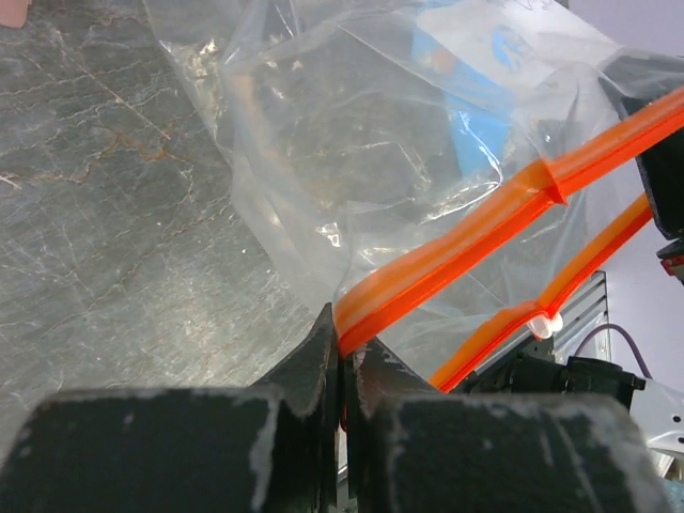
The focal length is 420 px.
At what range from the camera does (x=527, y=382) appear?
0.506 metres

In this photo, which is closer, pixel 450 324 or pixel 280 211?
pixel 280 211

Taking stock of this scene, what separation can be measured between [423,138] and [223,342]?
0.271 m

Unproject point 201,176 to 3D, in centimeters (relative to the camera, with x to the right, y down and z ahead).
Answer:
(-10.3, -5.5, 29.0)

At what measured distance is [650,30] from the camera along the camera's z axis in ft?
1.864

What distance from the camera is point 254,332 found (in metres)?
0.321

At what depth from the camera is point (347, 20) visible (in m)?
0.358

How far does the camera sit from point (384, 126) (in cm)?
38.5

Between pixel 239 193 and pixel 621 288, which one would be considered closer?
pixel 239 193

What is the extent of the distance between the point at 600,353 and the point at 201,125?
2.445 feet

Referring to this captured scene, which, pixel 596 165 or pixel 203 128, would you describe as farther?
pixel 203 128

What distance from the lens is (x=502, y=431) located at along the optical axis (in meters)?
0.032

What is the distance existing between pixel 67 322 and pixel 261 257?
131mm

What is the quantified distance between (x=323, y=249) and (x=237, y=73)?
14.9cm

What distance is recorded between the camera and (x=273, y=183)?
1.054 ft

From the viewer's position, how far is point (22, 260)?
23.2cm

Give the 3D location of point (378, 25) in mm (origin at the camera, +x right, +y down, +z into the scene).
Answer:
(28, -211, 379)

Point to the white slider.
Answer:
(546,324)
